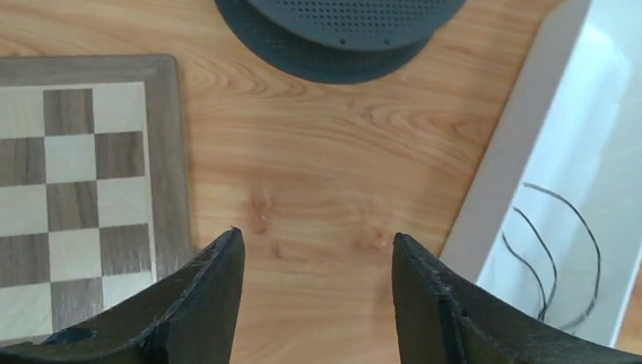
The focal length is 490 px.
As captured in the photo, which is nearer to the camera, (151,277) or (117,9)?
(151,277)

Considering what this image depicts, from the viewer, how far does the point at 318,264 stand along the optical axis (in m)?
0.356

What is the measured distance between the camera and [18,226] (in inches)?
11.70

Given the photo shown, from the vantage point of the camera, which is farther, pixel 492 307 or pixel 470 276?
pixel 470 276

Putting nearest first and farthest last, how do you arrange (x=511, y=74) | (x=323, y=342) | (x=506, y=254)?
(x=323, y=342)
(x=506, y=254)
(x=511, y=74)

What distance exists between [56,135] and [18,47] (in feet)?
0.268

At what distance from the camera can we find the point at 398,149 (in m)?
0.383

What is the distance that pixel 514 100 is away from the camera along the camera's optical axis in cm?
38.8

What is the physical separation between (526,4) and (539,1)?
0.014m

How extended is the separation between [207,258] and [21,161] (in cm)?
24.6

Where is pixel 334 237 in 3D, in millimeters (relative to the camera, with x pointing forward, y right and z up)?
(361, 10, -41)

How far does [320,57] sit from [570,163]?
0.751 feet

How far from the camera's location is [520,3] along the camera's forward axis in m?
0.430

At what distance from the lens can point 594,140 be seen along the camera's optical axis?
41.8 centimetres

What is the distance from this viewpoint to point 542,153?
15.98 inches

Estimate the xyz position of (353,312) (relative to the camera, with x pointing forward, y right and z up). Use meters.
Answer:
(0.355, 0.023, -0.095)

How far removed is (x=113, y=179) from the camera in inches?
12.34

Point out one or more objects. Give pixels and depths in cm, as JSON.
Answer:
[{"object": "long white tray", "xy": [535, 136], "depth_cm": 32.0}, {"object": "chessboard", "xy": [3, 182], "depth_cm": 29.9}]
